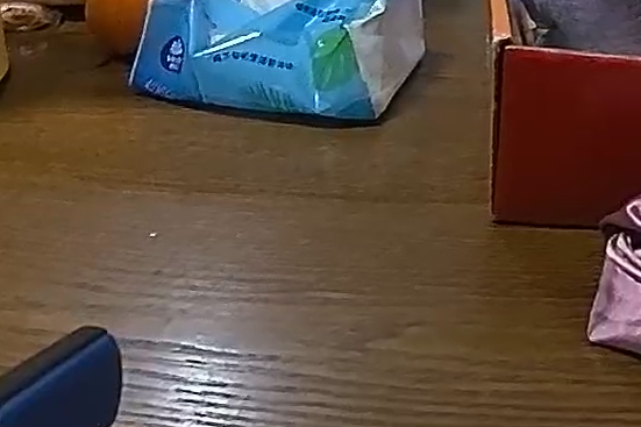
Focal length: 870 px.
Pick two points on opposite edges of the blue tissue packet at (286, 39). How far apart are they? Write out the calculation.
Physical size ≈ 14.2 cm
Edge pixels: (144, 34), (423, 44)
Apparent size = sqrt((423 - 144)^2 + (44 - 34)^2) = 279 px
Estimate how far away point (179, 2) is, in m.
0.41
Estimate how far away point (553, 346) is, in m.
0.26
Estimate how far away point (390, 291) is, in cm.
27.9
